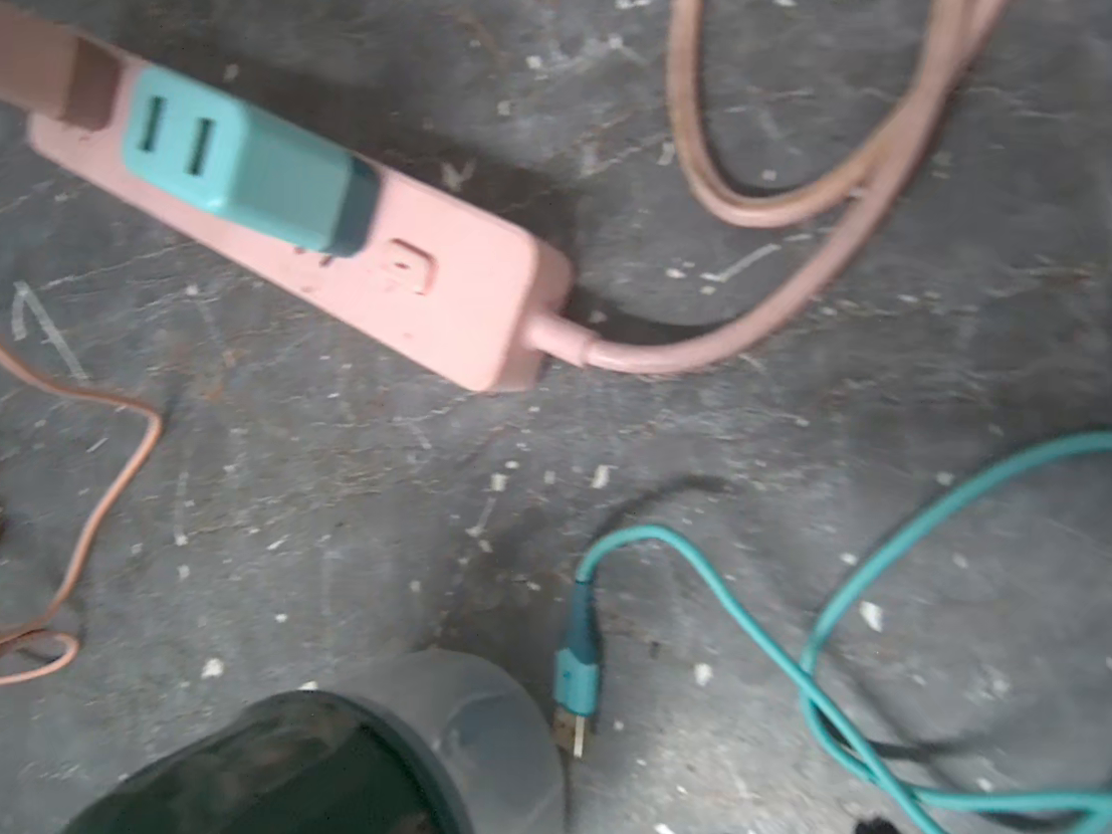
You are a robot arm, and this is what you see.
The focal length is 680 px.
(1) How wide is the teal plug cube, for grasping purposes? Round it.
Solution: 1 inch
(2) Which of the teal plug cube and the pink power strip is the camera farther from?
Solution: the pink power strip
